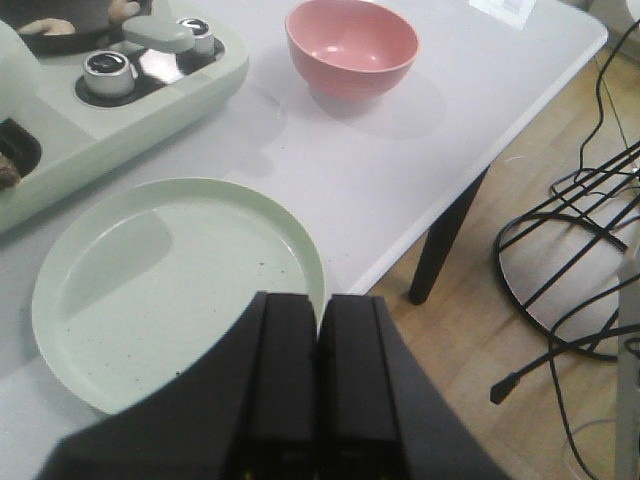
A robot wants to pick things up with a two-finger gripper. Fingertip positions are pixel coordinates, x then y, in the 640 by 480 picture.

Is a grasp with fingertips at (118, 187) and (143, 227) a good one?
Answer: Yes

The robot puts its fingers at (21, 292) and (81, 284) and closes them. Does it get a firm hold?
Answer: Yes

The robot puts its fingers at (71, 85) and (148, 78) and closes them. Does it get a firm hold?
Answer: Yes

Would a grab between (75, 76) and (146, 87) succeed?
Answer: Yes

